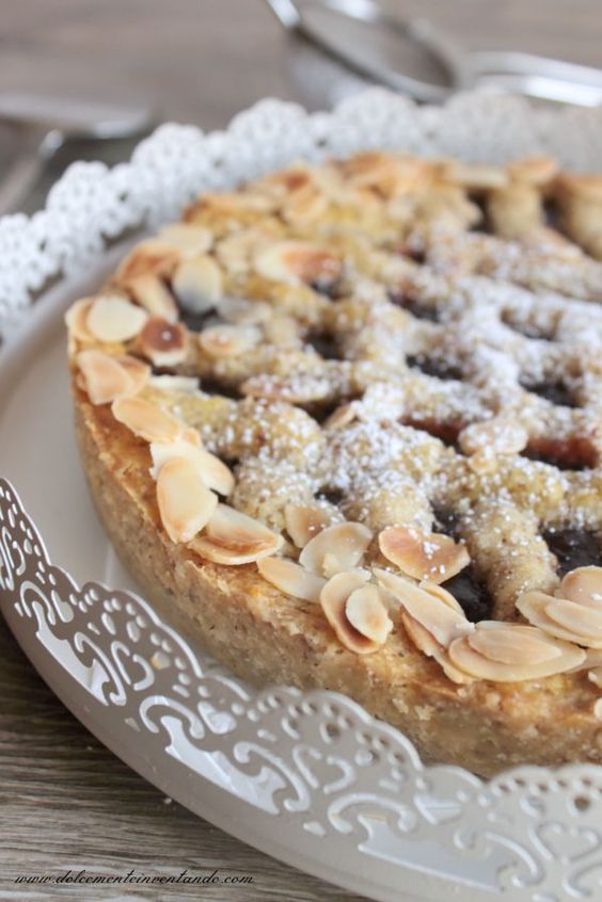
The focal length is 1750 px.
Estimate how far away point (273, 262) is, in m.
0.37
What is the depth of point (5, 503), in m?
0.28
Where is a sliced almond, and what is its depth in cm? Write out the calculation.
Pixel: (522, 645)
Edge pixels: (448, 654), (584, 657)
Size in pixels = √((584 − 448)² + (657 − 654)²) = 136 px
Physical size ≈ 2.1 cm
Distance = focal length × physical size ÷ size in pixels = 1750 × 2.1 ÷ 136 = 27.0 cm
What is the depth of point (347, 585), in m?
0.28
